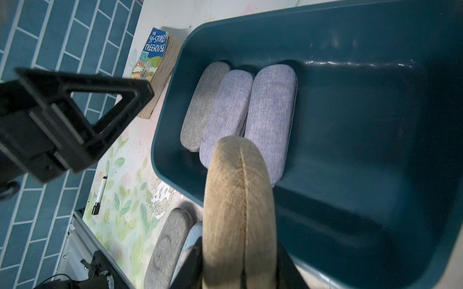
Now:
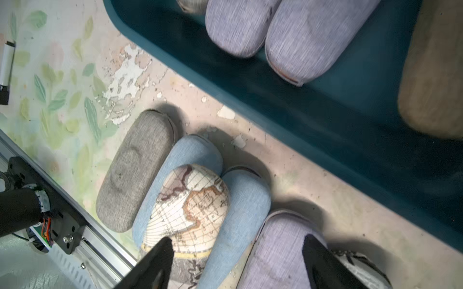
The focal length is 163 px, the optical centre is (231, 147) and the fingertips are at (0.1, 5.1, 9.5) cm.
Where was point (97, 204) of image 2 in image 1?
[145, 281]
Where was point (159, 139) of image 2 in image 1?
[181, 228]
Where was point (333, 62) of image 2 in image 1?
[282, 170]
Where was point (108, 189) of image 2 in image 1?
[151, 269]
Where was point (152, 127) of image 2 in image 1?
[177, 220]
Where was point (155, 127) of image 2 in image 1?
[178, 220]
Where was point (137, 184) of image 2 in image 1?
[169, 262]
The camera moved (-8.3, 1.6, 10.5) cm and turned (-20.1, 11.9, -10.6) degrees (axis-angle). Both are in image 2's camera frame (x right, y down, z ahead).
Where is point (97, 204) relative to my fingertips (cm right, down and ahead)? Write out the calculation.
Same point in image 1: (145, 281)
Lens distortion: small
Without the rotation = (145, 281) rotated by (20.1, -11.9, 10.6) degrees = (100, 197)
Disparity in y = 197 - 204 = -7 px, too small to triangulate
Depth ≈ 21.4 cm
Right of the camera ≈ -17.7 cm
Down from the camera ≈ 6.9 cm
From the fingertips = (right, down, depth) - fingertips = (-17.7, 6.9, 21.4) - (0.1, 5.1, 9.5) = (-17.8, 1.8, 11.9) cm
Between the fingers? no
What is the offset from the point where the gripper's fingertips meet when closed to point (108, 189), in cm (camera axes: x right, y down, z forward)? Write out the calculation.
Same point in image 1: (151, 269)
Lens distortion: small
Without the rotation = (151, 269) rotated by (20.1, -11.9, 10.6) degrees = (106, 188)
Disparity in x = 106 - 108 = -2 px, too small to triangulate
Depth ≈ 20.4 cm
Right of the camera ≈ -15.6 cm
Down from the camera ≈ 4.9 cm
From the fingertips = (right, down, depth) - fingertips = (-15.6, 4.9, 20.4) - (0.1, 5.1, 9.5) = (-15.7, -0.2, 10.9) cm
Between the fingers? no
